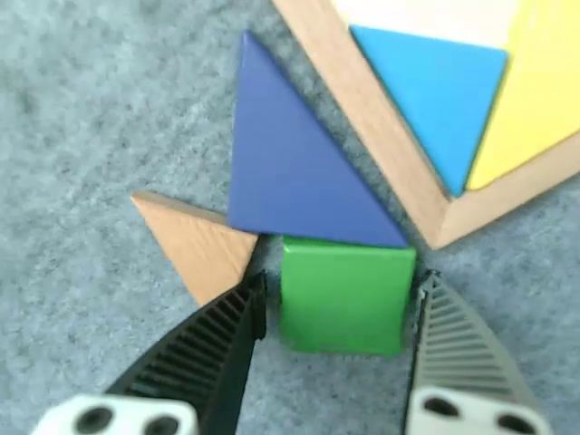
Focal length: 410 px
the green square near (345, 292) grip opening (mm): 34
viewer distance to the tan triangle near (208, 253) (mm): 111
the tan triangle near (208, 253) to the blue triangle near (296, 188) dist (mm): 31
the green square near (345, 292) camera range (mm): 112
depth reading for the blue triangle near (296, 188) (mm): 102
